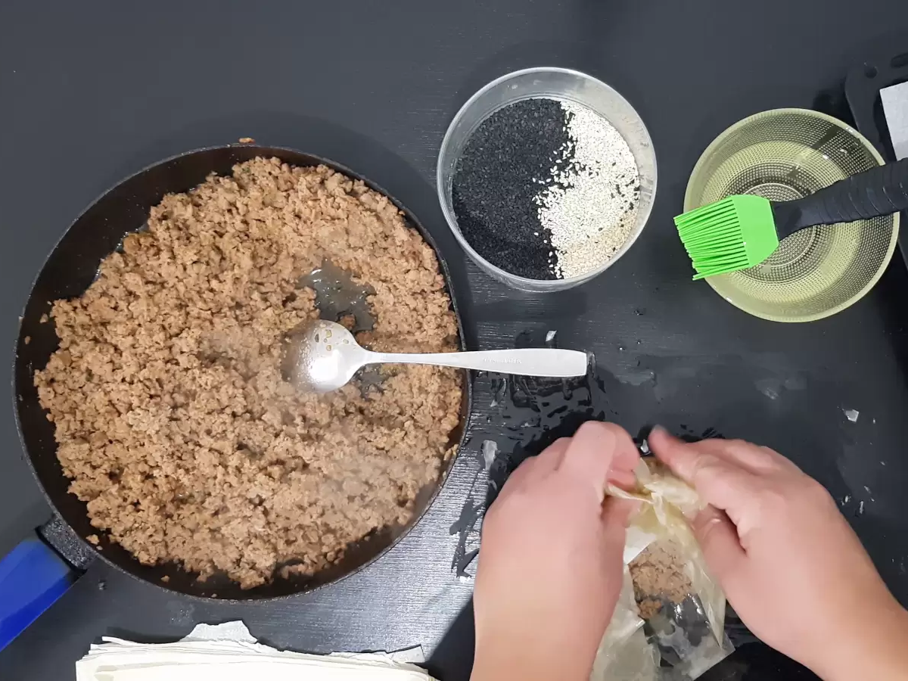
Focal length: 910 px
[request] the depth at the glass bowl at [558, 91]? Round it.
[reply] Roughly 57 centimetres.
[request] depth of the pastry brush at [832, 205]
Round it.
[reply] Roughly 49 centimetres.
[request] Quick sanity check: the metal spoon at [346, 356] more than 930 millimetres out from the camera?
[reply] Nope.
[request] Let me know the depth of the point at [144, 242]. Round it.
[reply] Roughly 53 centimetres.
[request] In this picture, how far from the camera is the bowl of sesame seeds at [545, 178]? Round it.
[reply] Roughly 56 centimetres.
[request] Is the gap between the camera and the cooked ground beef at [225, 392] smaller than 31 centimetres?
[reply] Nope.
